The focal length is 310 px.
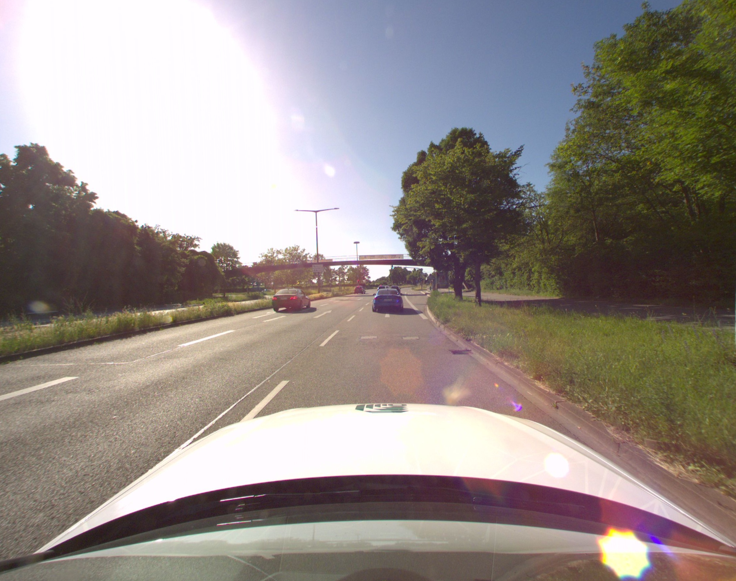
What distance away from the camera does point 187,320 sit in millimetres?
14415

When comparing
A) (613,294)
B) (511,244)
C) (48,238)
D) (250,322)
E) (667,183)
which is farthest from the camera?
(48,238)

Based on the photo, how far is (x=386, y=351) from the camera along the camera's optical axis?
24.9ft

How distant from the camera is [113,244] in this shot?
102 feet

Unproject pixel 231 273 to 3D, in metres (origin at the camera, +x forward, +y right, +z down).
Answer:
(60.38, -25.95, -3.22)

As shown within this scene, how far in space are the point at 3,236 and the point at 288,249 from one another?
46.4 m

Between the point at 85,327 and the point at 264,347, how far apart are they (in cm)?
565

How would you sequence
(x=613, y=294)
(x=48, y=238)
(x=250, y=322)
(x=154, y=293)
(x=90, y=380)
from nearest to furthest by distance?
(x=90, y=380), (x=250, y=322), (x=613, y=294), (x=48, y=238), (x=154, y=293)

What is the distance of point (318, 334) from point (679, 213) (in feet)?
58.2

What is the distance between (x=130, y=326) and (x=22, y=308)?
77.4ft

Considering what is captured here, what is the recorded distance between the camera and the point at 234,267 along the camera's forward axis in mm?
64262

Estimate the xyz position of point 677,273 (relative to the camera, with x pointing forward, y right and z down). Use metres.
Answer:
(13.18, 13.41, -0.72)

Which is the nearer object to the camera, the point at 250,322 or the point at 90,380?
the point at 90,380

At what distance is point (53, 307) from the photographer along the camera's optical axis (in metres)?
27.7

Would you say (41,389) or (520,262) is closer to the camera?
(41,389)

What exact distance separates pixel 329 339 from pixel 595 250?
18788 millimetres

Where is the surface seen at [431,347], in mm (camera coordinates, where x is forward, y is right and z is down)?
(7993, 1637, 1429)

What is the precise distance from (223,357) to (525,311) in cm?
1214

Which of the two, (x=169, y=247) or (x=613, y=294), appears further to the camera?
(x=169, y=247)

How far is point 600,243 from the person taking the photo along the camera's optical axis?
764 inches

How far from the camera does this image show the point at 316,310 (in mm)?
21940

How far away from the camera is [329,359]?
6.89 m

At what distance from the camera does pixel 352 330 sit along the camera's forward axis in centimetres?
1123
